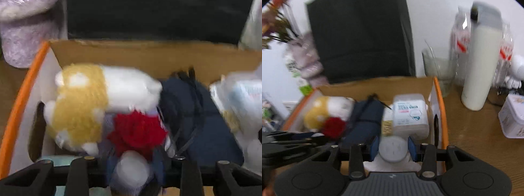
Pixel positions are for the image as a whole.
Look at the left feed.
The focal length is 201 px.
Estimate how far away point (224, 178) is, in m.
0.077
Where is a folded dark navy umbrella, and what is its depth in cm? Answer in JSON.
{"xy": [193, 119], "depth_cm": 20.6}
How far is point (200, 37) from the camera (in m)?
0.264
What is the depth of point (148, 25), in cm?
25.5
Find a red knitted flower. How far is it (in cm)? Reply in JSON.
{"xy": [136, 132], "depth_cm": 18.6}
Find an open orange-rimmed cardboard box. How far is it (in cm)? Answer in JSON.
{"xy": [10, 132], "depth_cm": 12.9}
